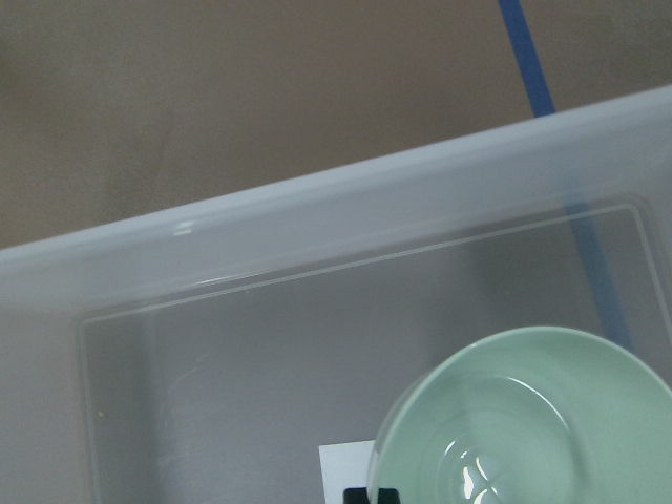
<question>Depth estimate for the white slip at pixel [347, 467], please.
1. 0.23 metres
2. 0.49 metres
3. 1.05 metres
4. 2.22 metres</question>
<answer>1.</answer>
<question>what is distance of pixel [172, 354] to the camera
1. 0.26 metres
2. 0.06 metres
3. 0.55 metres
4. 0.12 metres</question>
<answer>1.</answer>
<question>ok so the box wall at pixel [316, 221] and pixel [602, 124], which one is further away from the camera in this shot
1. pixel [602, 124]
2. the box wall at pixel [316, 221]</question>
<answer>2.</answer>
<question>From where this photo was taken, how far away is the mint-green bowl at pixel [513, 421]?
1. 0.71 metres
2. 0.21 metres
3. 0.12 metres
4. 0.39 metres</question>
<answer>2.</answer>
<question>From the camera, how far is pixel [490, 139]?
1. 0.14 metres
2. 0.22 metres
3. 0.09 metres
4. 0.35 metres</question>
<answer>1.</answer>
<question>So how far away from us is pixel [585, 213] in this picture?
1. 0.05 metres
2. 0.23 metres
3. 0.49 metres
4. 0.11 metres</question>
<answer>2.</answer>
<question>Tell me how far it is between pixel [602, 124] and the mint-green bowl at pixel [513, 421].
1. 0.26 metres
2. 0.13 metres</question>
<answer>2.</answer>
